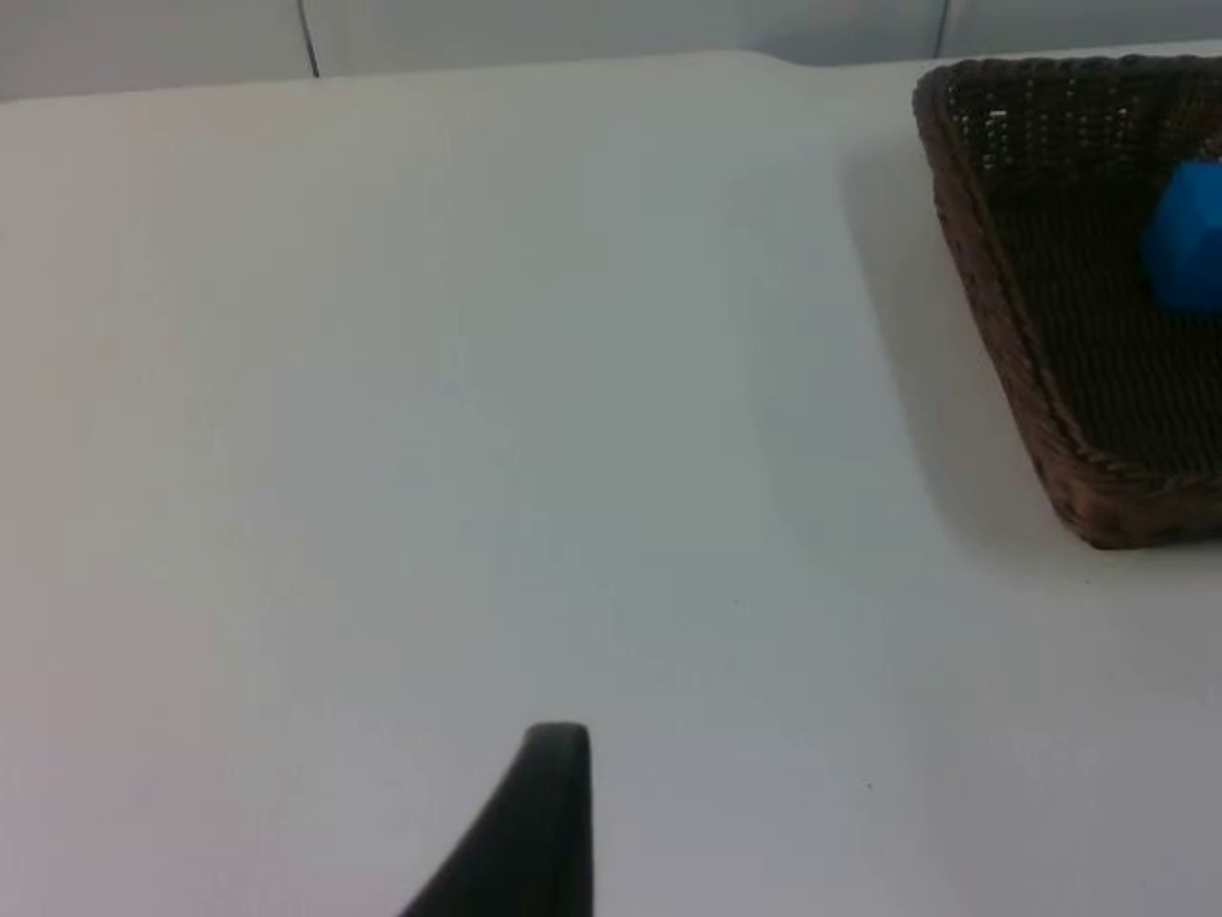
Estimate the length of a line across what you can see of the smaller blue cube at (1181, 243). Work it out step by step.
Actual span: about 6.7 cm
Endpoints: (1181, 165), (1181, 308)
Span in pixels = 308 - 165 = 143 px
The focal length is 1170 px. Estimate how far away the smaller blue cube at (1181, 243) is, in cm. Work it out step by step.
Distance = focal length * actual span / span in pixels = 1170 * 6.7 / 143 = 54.8 cm
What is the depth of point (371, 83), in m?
0.727
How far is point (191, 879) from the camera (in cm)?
40.0
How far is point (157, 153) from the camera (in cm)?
67.6
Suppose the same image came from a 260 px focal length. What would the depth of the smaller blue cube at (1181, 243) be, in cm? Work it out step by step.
Distance = focal length * actual span / span in pixels = 260 * 6.7 / 143 = 12.2 cm
